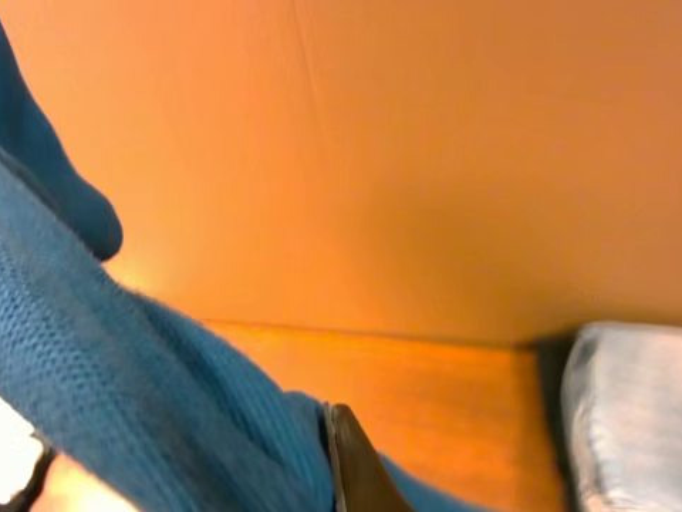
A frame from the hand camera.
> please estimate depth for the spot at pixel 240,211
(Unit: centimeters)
roughly 58.5 centimeters
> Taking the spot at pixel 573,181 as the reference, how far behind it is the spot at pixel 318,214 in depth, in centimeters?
roughly 11.0 centimeters
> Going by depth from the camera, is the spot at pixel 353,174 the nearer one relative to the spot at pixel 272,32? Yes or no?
no
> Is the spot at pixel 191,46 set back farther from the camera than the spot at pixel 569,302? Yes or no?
no
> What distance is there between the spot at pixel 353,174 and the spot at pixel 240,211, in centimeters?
roughly 16.6 centimeters
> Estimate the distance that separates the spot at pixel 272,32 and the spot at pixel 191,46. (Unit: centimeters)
roughly 9.1 centimeters
